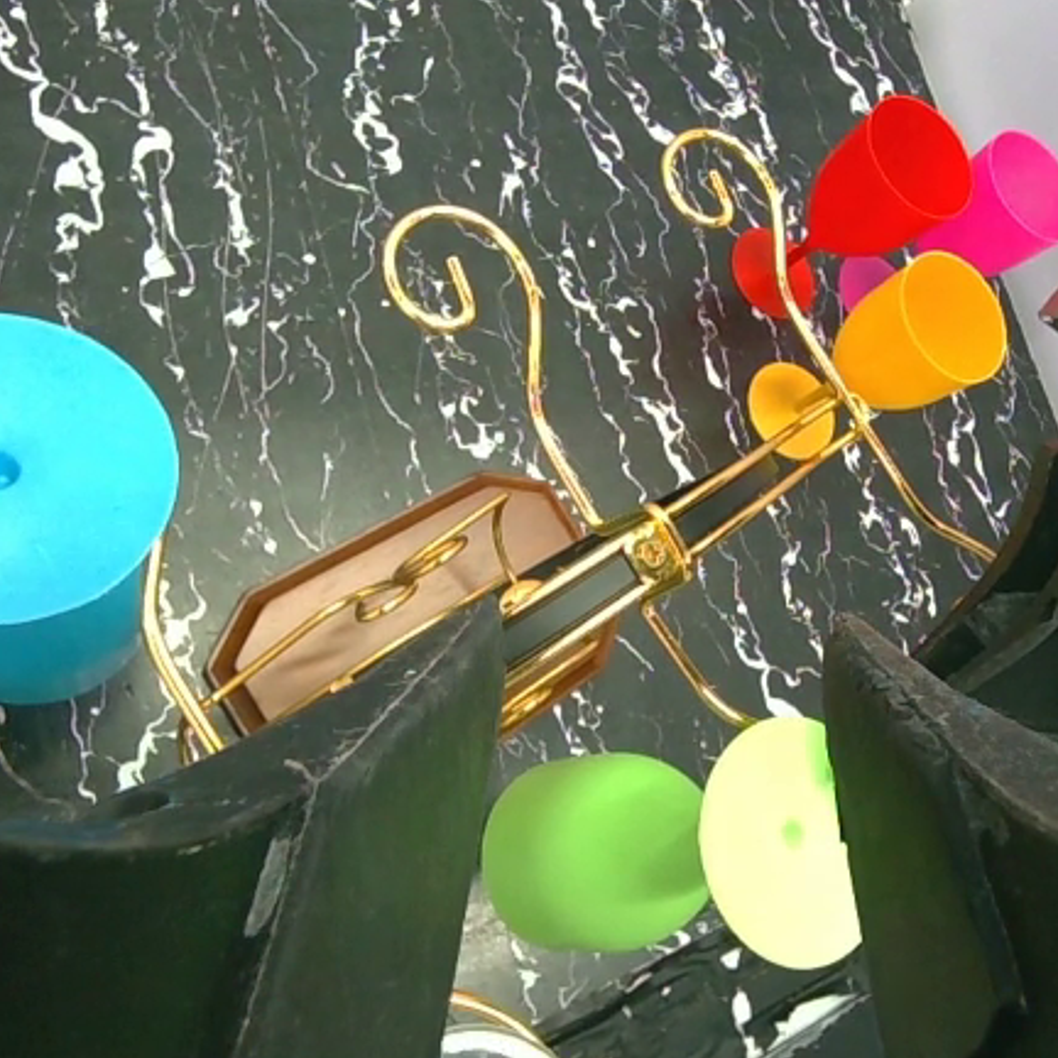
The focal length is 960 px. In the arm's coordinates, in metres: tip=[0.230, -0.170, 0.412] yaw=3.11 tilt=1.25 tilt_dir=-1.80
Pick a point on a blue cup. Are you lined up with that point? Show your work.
Blue cup: at (15, 503)
Going straight down, the gripper lands at: (271, 765)
Offset right in the image ≈ -0.100 m
Offset up in the image ≈ 0.042 m
Image right, in the arm's axes = (cos(yaw), sin(yaw)) = (cos(3.11), sin(3.11)) = (-1.000, 0.032)
Image up, in the arm's axes = (-sin(yaw), cos(yaw)) = (-0.032, -1.000)
Move = offset right × image right + offset up × image up = -0.100 × (-1.000, 0.032) + 0.042 × (-0.032, -1.000) = (0.099, -0.045) m
Goal = tip + move = (0.230, -0.170) + (0.099, -0.045) = (0.329, -0.215) m
Distance to move = √(0.099² + (-0.045)²) = 0.109 m
Lined up (within 0.02 m)? 0.109 ≥ 0.02, so no
